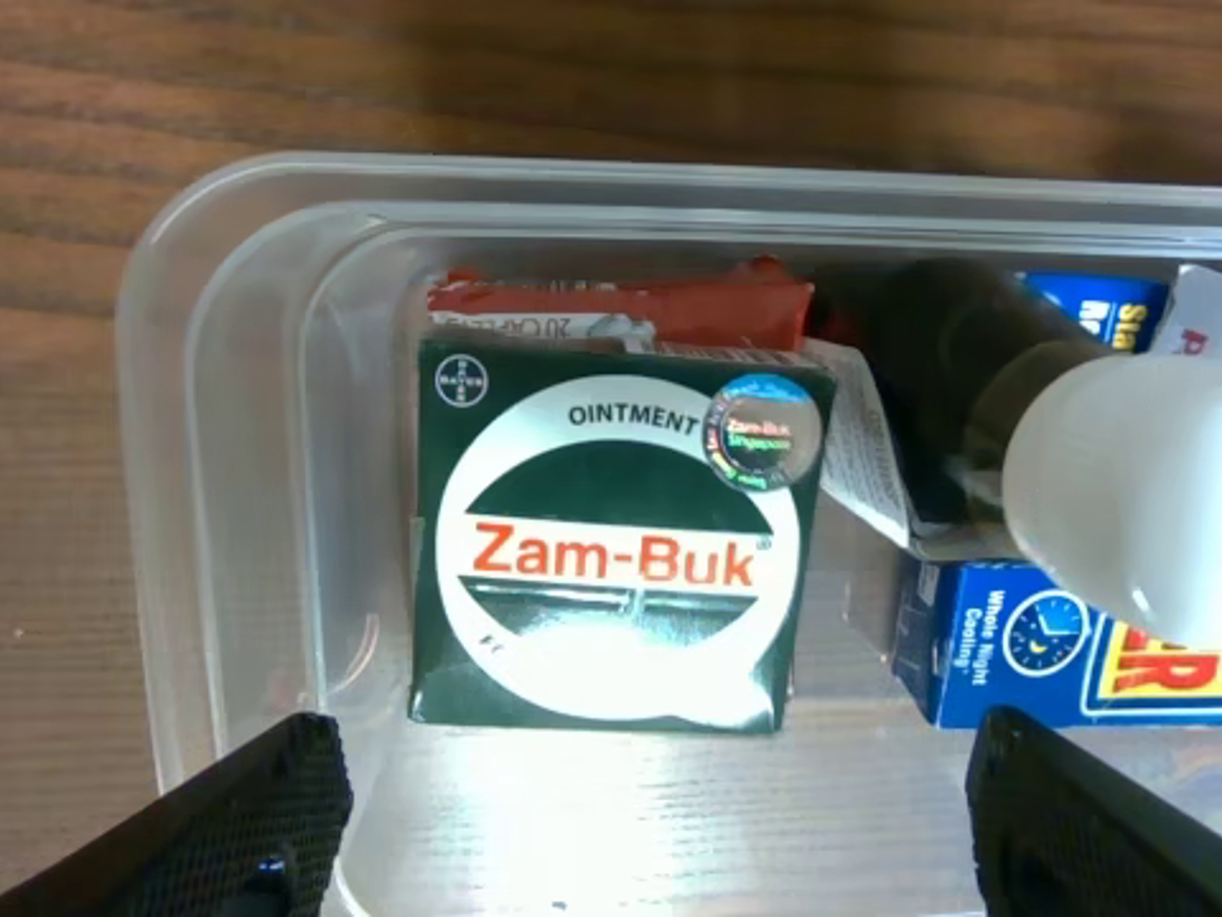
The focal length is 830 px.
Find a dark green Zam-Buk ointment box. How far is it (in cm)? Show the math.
Position in the image: (617, 467)
Edge pixels: (427, 528), (809, 542)
Apparent size = sqrt((809 - 427)**2 + (542 - 528)**2) = 382 px
Real size ~ 5.9 cm
Depth = focal length * real size / apparent size = 830 * 5.9 / 382 = 12.8 cm
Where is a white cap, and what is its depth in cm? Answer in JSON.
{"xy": [1205, 505], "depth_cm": 7.9}
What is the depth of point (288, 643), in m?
0.20
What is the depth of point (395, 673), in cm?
20.0
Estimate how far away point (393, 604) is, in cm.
19.6
